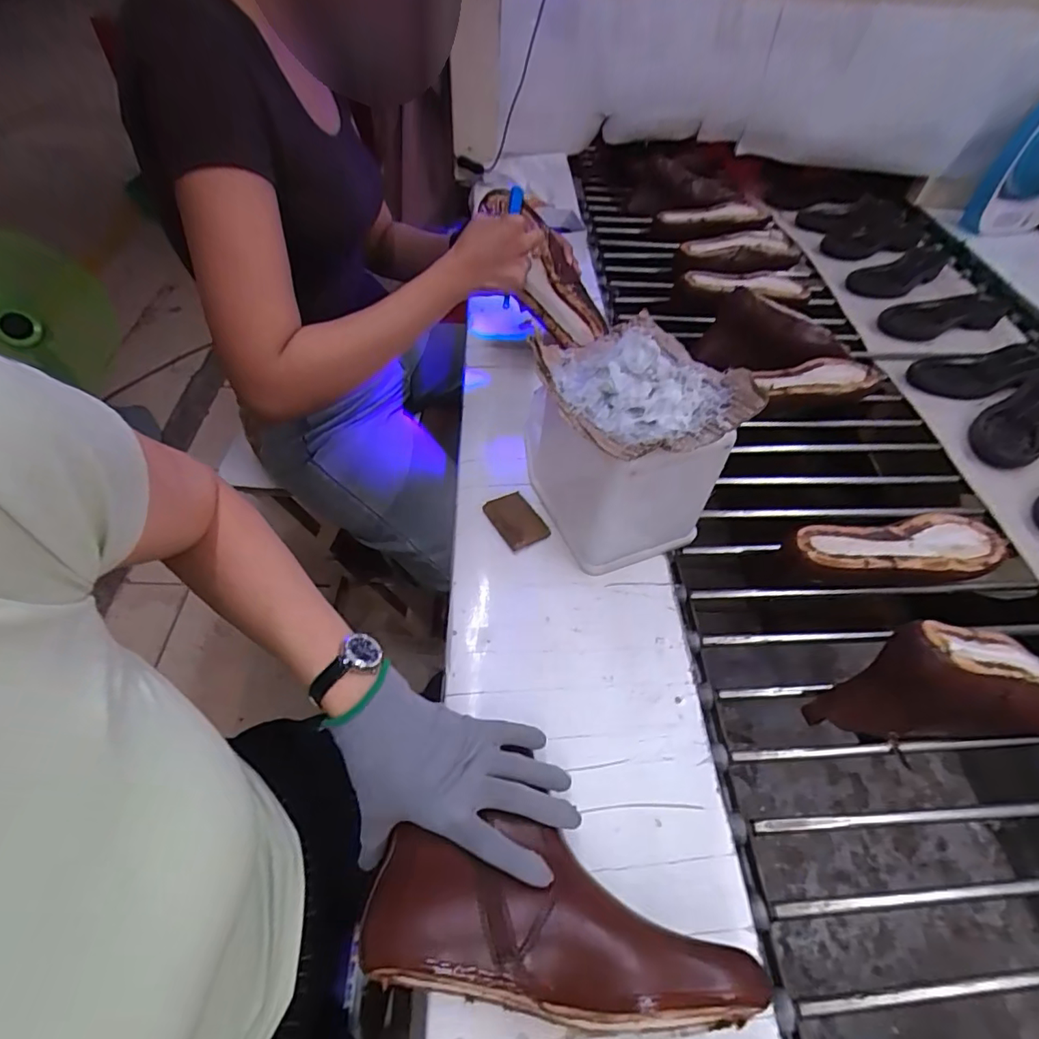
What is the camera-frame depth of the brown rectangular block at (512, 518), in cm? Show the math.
Opposite edges: (499, 497), (534, 544)
True size across the line of sight ≈ 6.6 cm
Size in pixels = √((534 − 499)² + (544 − 497)²) = 59 px
Focal length ≈ 540 px
Depth = focal length × true size ÷ size in pixels = 540 × 6.6 ÷ 59 = 60.4 cm
